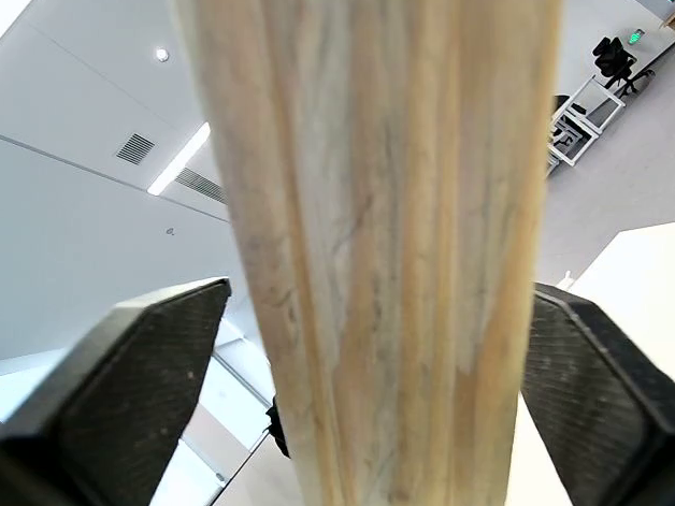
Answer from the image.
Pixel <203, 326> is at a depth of 0.09 meters.
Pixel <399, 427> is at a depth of 0.07 meters.
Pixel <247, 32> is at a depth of 0.05 meters.
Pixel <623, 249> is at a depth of 0.62 meters.
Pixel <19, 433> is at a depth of 0.04 meters.
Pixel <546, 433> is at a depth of 0.07 meters.
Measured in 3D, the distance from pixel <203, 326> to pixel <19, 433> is 0.04 meters.
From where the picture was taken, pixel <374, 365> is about 0.07 meters away.
